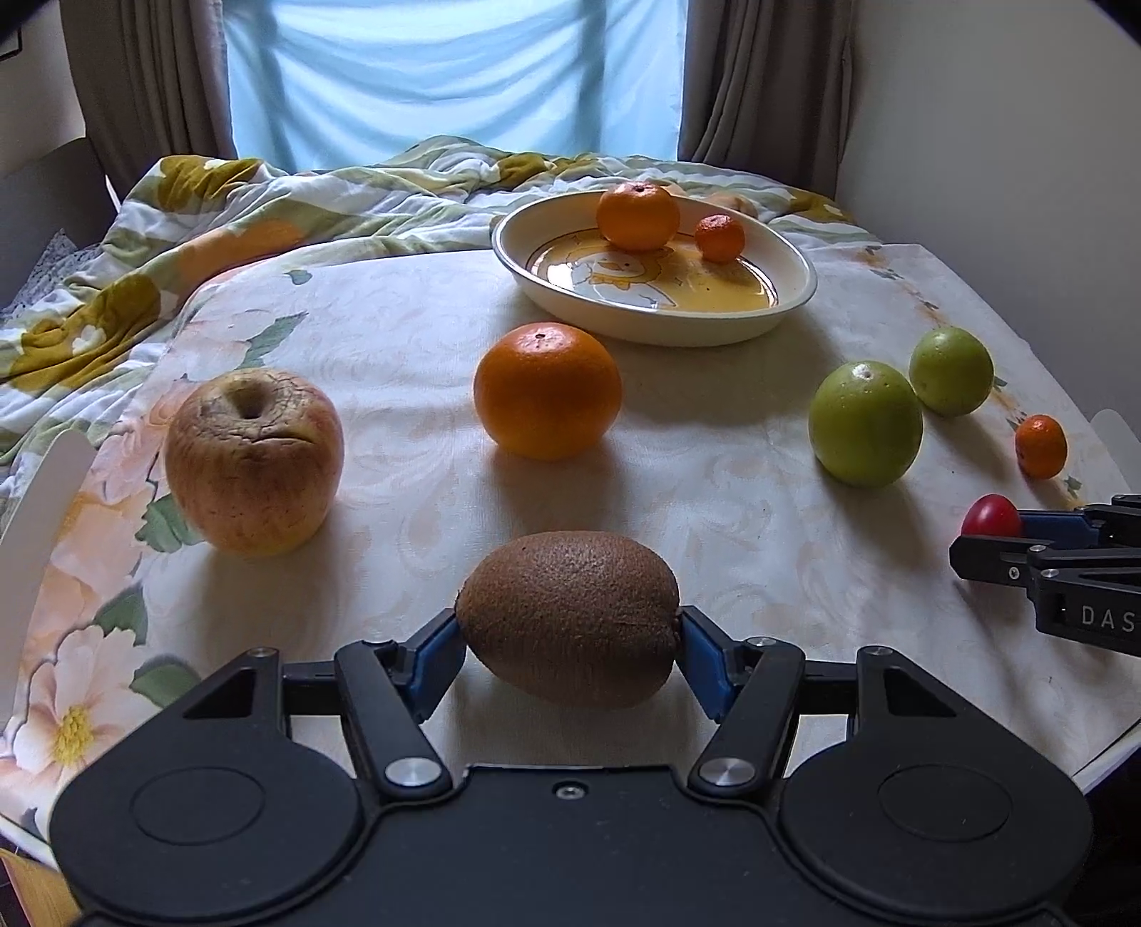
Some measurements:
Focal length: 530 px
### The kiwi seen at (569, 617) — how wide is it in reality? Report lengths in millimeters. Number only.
56

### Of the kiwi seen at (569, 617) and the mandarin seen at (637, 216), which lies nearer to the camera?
kiwi

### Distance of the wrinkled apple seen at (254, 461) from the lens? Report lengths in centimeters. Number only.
14.2

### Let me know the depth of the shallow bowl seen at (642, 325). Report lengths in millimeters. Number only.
238

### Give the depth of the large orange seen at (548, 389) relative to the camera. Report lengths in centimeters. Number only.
18.7

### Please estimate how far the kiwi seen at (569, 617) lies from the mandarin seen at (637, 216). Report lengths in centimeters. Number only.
28.4

